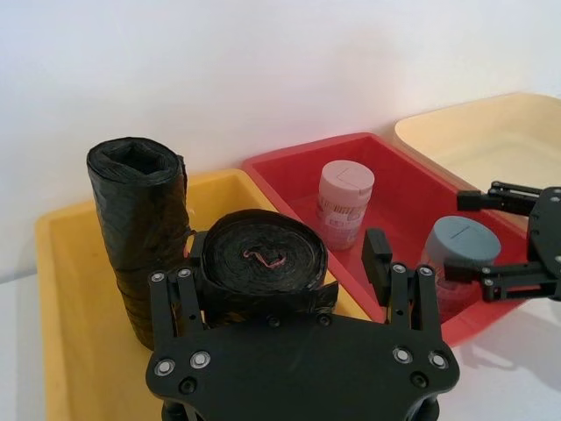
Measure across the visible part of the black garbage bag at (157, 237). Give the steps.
True size ≈ 4.5 cm
Endpoints: (107, 249), (190, 231)
Size in the image = √((190 - 107)² + (249 - 231)²) = 85 px
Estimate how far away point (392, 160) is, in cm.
41.5
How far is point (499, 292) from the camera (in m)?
0.213
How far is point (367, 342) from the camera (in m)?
0.111
